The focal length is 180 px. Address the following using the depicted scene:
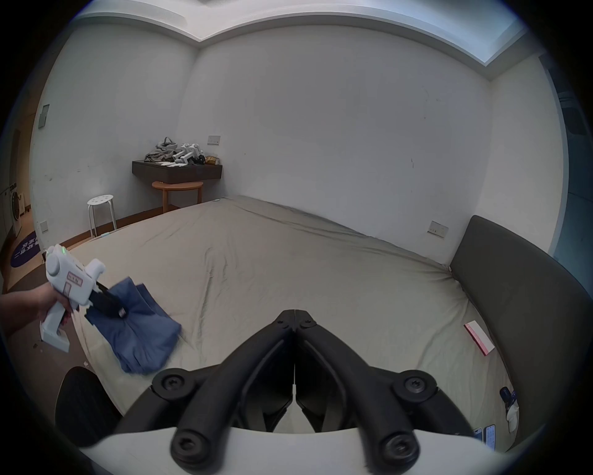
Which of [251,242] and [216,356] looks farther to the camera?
[251,242]

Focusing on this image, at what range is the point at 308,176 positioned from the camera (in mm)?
1333

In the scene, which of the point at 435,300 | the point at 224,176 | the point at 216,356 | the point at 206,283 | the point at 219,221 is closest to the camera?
the point at 216,356

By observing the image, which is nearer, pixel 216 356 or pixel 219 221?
pixel 216 356

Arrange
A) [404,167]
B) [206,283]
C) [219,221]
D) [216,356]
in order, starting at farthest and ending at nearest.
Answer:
[404,167], [219,221], [206,283], [216,356]

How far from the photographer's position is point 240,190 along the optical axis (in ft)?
5.199

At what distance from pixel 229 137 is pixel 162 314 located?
1.626m

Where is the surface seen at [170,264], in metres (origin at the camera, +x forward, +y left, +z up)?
(0.532, 0.464, -0.098)

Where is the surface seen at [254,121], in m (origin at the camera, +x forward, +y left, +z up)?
(1.312, 0.371, 1.038)

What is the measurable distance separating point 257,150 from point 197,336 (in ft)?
4.808

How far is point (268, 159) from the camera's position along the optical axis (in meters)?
1.395

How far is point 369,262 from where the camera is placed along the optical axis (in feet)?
2.988

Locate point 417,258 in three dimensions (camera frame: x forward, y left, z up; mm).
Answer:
(1125, -922, -154)

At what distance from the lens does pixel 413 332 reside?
47.7 centimetres

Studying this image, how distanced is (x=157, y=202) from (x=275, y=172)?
1.701m

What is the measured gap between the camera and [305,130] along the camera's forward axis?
1214mm

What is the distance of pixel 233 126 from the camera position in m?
1.386

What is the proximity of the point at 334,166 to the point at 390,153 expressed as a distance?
0.439 m

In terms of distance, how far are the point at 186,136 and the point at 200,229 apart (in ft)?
5.335

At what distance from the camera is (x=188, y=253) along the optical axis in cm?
62.3

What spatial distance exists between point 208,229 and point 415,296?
1.086 metres

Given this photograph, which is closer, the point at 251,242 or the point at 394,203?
the point at 251,242

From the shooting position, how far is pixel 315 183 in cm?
133.4
